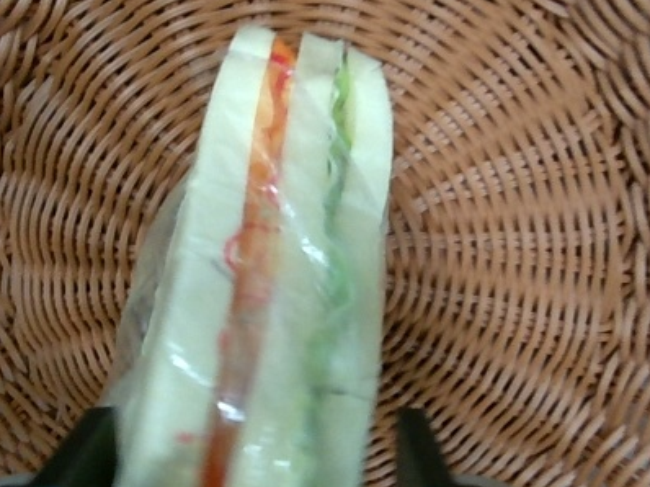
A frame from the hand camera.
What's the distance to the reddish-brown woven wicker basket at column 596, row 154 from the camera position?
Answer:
20.3 centimetres
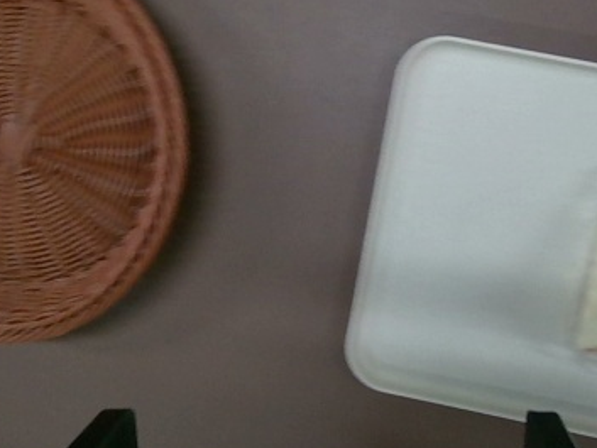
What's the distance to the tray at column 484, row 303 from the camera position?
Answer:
47.1 centimetres
